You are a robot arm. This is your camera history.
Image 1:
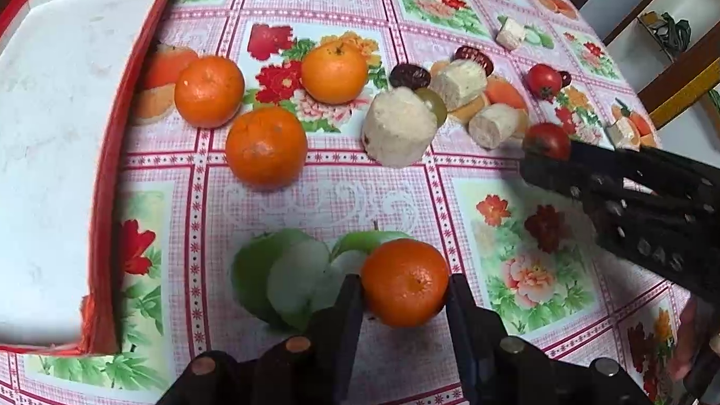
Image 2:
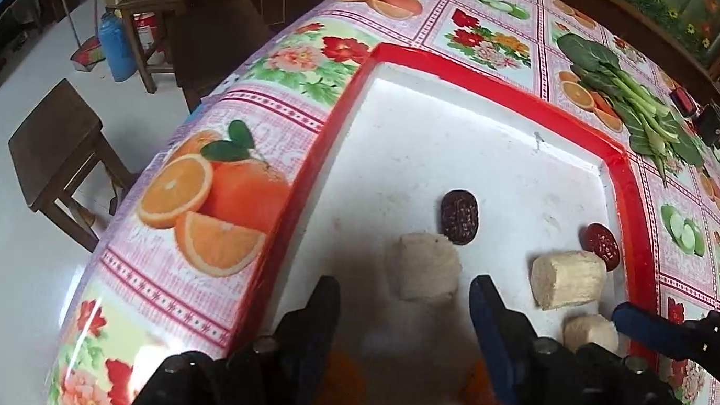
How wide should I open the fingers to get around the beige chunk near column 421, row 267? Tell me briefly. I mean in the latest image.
Somewhere near 1.0 inches.
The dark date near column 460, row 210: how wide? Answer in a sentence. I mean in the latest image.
I'd put it at 0.8 inches.
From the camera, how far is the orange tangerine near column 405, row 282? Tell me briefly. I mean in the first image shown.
About 4.2 inches.
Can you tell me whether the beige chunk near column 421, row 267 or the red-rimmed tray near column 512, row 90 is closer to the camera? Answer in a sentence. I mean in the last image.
The beige chunk is the nearer one.
